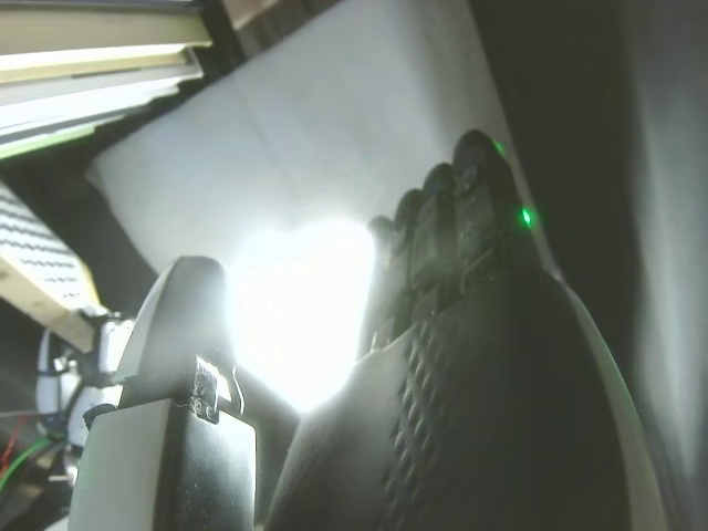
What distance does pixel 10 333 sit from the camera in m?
0.564

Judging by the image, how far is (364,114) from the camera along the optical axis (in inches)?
13.50

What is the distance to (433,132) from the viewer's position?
0.335 meters

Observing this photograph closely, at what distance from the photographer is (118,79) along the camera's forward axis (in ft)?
0.716

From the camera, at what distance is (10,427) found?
0.578 meters

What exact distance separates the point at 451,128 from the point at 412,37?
0.081m

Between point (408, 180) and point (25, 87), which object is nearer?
point (25, 87)

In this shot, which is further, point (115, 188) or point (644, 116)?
point (115, 188)

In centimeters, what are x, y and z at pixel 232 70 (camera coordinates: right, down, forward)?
(-14.7, -21.4, 36.6)

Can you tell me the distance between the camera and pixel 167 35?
0.219 metres

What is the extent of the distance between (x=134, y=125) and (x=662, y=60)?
0.510 metres

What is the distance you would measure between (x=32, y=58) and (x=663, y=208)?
37.8 cm

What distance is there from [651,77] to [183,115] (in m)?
0.434

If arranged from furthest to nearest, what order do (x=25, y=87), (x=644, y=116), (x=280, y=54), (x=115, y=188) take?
(x=115, y=188) > (x=280, y=54) > (x=644, y=116) > (x=25, y=87)

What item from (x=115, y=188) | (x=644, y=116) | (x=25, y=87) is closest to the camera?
(x=25, y=87)

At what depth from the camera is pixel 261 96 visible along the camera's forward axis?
1.209ft

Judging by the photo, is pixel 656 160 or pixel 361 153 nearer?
pixel 656 160

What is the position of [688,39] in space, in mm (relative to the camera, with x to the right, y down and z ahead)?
(166, -131, 189)

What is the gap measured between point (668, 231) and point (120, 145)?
0.577 meters

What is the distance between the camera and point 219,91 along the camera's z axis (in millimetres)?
380

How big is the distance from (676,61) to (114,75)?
1.078 feet

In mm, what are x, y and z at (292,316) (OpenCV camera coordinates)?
(-122, 49, 513)

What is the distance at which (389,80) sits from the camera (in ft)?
1.051
